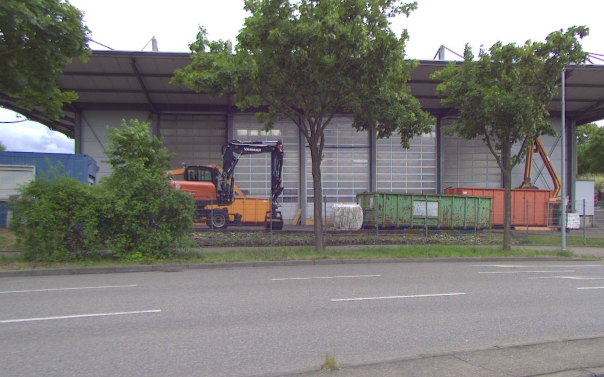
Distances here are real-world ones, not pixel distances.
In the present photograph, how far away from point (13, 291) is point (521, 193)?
3078cm

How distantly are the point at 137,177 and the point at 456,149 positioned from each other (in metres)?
26.7

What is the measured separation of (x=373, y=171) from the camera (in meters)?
34.6

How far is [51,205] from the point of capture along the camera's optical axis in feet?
44.0

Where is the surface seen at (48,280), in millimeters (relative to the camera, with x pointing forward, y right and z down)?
(10394, -5575, 1959)

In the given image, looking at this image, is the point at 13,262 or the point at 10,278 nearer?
the point at 10,278

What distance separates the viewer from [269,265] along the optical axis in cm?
1380

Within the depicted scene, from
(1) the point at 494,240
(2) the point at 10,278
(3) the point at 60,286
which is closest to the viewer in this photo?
(3) the point at 60,286

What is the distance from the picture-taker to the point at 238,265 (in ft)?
45.8

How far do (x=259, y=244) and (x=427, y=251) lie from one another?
21.1 feet

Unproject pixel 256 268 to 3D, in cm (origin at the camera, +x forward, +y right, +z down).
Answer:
(1306, -124, 211)

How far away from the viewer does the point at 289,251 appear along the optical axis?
623 inches

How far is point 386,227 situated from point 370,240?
2025mm

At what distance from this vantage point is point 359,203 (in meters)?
24.8

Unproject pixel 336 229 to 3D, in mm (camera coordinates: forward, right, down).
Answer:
(22427, 1638, 1840)

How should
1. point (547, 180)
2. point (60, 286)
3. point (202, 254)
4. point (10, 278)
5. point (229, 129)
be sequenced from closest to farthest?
point (60, 286), point (10, 278), point (202, 254), point (229, 129), point (547, 180)

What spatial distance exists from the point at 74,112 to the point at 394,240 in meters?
23.7

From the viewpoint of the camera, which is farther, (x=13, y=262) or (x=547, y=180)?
(x=547, y=180)

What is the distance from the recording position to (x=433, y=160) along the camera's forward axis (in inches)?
1380

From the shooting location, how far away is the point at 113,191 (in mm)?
14213

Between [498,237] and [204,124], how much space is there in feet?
65.9

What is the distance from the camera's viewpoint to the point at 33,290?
8882 mm

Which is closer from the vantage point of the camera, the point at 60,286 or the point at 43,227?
the point at 60,286
